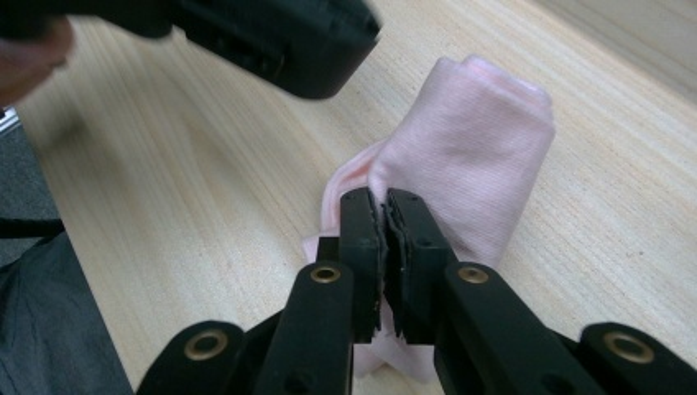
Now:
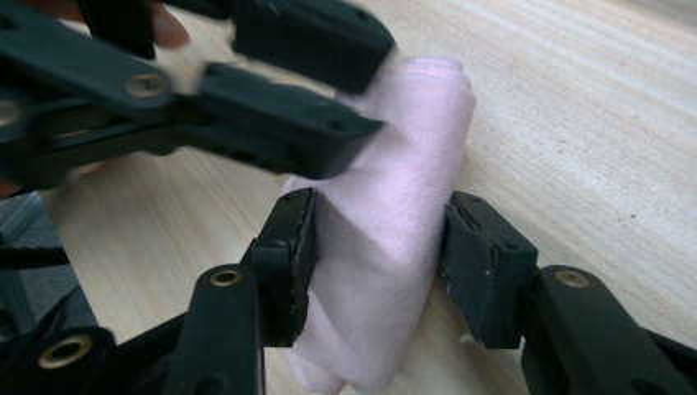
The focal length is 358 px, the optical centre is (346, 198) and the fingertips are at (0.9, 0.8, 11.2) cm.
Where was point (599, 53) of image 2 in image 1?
[623, 112]
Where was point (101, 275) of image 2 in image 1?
[99, 238]
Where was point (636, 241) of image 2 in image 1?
[642, 274]
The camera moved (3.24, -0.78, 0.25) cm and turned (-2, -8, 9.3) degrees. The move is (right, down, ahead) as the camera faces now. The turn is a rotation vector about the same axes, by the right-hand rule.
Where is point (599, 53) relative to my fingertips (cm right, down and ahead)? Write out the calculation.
In image 1: (623, 112)
Lens distortion: small
Without the rotation = (623, 112) rotated by (2, 8, -9.3) degrees = (695, 32)
Disparity in x = 695 - 599 = 96 px
Pixels from centre = 695 - 346 = 349 px
Depth = (focal length * move right - pixels from centre * move ahead) / disparity = (358 * 3.24 - 349 * 0.25) / 96 = (1159.92 - 87.25) / 96 = 1072.67 / 96 = 11.2 cm
Right of the camera = (x - centre x) * depth / focal length = (599 - 346) * 11.2 / 358 = 7.9 cm
Down from the camera = (y - centre y) * depth / focal length = (53 - 198) * 11.2 / 358 = -4.5 cm
From the fingertips = (right, down, depth) - fingertips = (7.9, -4.5, 11.2) - (0.9, 0.8, 11.2) = (7.0, -5.3, 0.0) cm
Between the fingers? no
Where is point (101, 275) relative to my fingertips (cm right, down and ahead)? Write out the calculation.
In image 1: (99, 238)
Lens distortion: small
Without the rotation = (99, 238) rotated by (2, 8, -9.3) degrees = (175, 255)
Disparity in x = 175 - 101 = 74 px
Pixels from centre = 175 - 346 = -171 px
Depth = (focal length * move right - pixels from centre * move ahead) / disparity = (358 * 3.24 - (-171) * 0.25) / 74 = (1159.92 - (-42.75)) / 74 = 1202.67 / 74 = 16.3 cm
Right of the camera ~ -11.4 cm
Down from the camera ~ 3.5 cm
From the fingertips = (right, down, depth) - fingertips = (-11.4, 3.5, 16.3) - (0.9, 0.8, 11.2) = (-12.3, 2.7, 5.1) cm
Between the fingers? no
